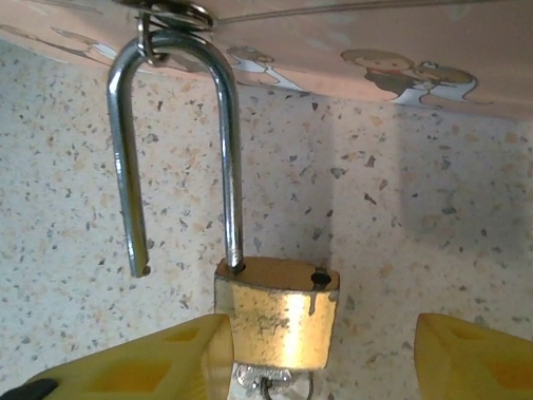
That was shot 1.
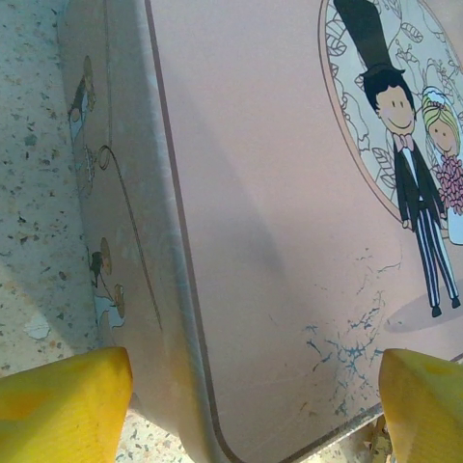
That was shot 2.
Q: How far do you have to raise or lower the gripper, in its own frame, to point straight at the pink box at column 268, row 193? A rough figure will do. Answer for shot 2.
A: 4 cm up
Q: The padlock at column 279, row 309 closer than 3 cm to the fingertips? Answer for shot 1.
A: yep
